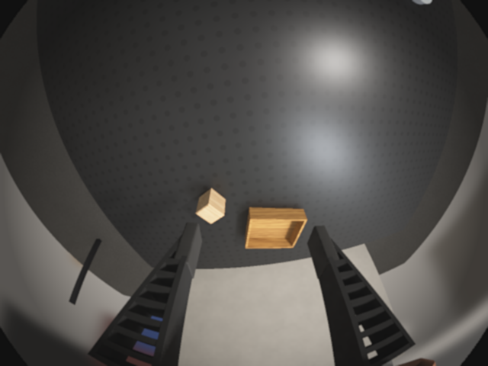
Relative to the TCP, is the block off to the right? Answer in JSON.
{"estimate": false}
What is the projected distance from the fingertips to the tray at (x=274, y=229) along the approach direction? [centimeters] Answer in JSON.
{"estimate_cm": 15.6}
Say whether the tray is left of the gripper. Answer in JSON.
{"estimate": false}
In this image, how far are the gripper's fingertips from the surface at (x=174, y=56)? [centimeters] Answer in JSON.
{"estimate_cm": 20.0}
